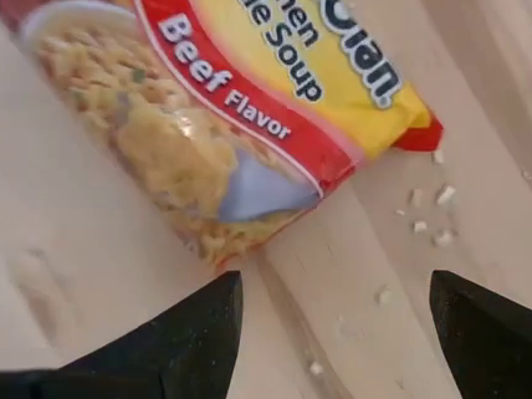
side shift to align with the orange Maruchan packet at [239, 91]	3.2cm to the left
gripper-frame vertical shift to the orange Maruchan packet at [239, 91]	4.7cm up
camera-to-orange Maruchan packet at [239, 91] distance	13.3cm
